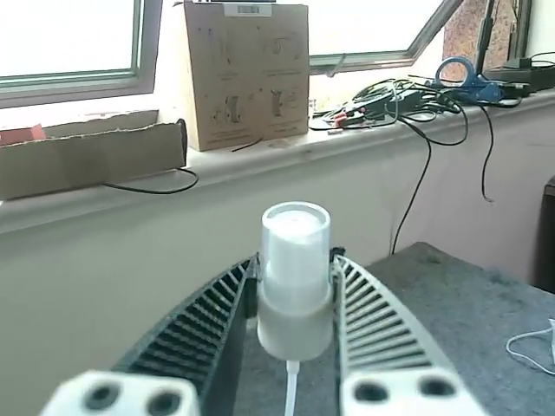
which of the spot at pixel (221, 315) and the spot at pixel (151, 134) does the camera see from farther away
The spot at pixel (151, 134).
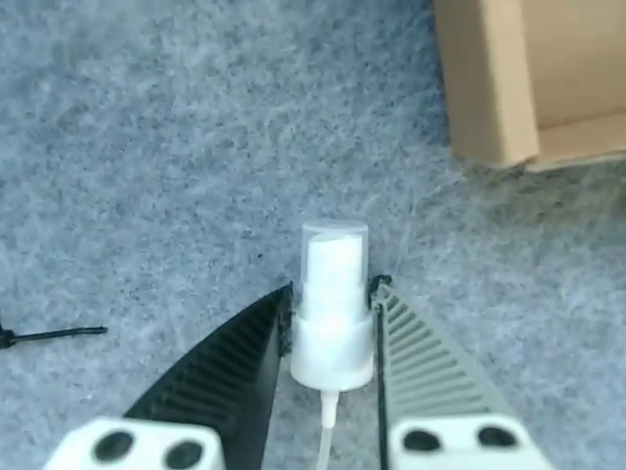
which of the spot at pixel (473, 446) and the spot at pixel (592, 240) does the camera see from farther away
The spot at pixel (592, 240).
